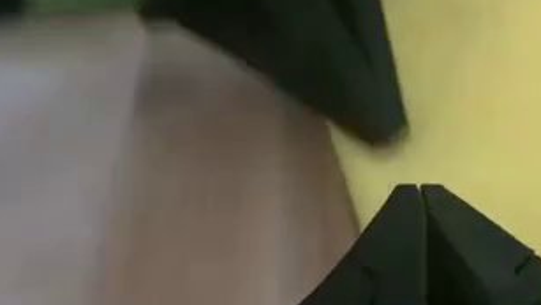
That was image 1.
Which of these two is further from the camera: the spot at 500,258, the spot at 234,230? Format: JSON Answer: {"estimate": "spot at 234,230"}
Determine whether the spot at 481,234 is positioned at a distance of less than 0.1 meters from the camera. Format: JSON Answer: {"estimate": true}
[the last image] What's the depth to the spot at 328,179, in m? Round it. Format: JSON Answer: {"estimate_m": 0.16}
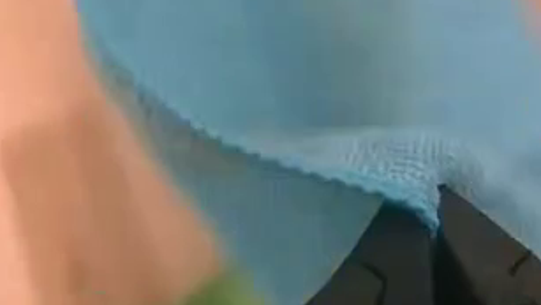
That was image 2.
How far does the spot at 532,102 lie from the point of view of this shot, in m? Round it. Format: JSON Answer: {"estimate_m": 0.23}
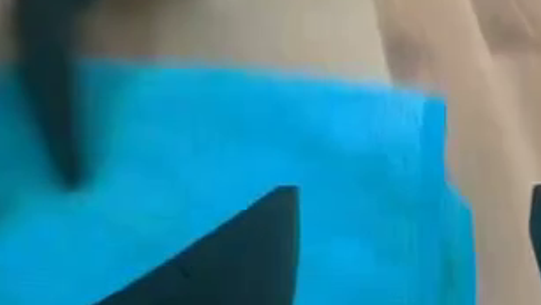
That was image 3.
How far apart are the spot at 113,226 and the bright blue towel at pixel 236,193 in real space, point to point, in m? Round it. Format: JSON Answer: {"estimate_m": 0.04}
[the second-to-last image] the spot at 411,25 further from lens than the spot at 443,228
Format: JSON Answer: {"estimate": true}
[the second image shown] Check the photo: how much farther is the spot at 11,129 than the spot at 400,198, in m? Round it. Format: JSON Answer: {"estimate_m": 0.14}
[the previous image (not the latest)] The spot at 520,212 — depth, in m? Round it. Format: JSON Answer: {"estimate_m": 0.21}
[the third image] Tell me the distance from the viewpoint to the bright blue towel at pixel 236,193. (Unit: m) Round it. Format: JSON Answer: {"estimate_m": 0.19}
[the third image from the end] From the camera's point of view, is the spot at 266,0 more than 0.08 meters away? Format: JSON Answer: {"estimate": true}
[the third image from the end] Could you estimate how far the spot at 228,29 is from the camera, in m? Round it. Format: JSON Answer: {"estimate_m": 0.17}
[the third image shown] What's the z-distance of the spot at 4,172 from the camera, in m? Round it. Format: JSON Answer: {"estimate_m": 0.20}
